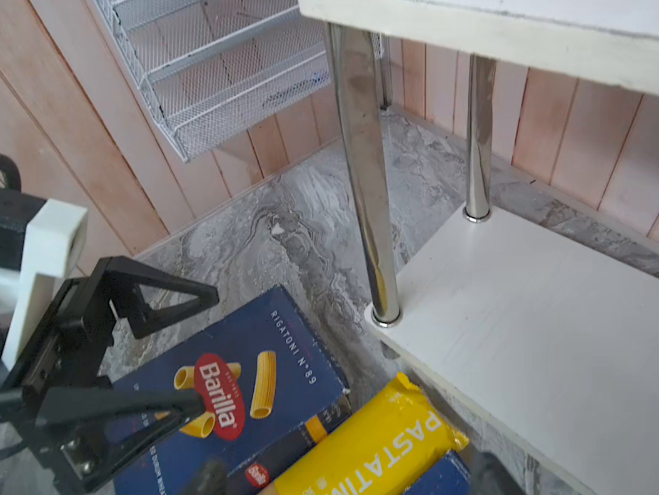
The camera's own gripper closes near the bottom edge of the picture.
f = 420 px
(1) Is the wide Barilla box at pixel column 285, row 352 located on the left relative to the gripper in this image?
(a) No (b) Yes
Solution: b
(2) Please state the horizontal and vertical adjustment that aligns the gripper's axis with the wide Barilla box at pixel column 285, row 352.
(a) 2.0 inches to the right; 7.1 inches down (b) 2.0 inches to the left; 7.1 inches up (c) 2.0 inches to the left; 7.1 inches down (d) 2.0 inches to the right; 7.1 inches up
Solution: c
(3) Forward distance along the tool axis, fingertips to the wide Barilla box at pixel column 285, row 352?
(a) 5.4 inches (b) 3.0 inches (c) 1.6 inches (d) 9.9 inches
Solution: d
